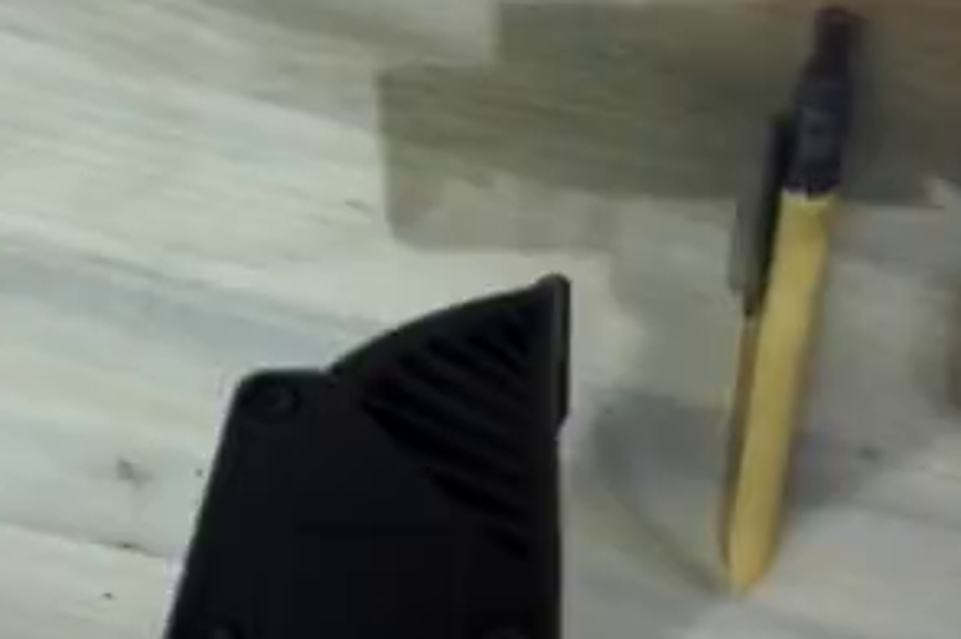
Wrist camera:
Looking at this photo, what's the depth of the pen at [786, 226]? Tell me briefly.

9.1 in from the camera.

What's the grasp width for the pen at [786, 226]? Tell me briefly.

0.6 in or so.

